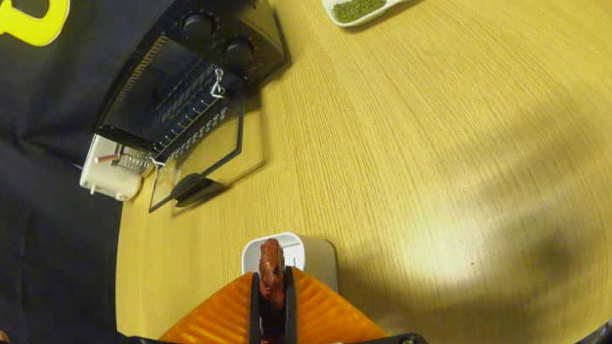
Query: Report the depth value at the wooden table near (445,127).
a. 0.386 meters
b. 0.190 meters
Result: b. 0.190 meters
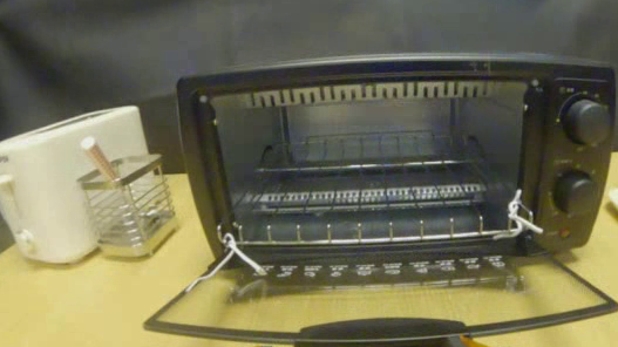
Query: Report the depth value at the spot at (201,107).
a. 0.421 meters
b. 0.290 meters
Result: b. 0.290 meters
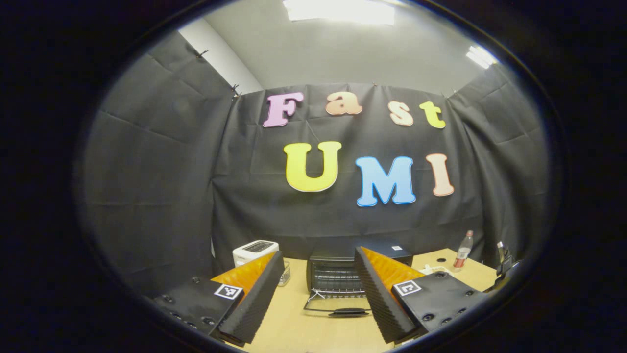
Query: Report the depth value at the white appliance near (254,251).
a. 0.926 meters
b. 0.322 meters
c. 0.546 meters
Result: c. 0.546 meters
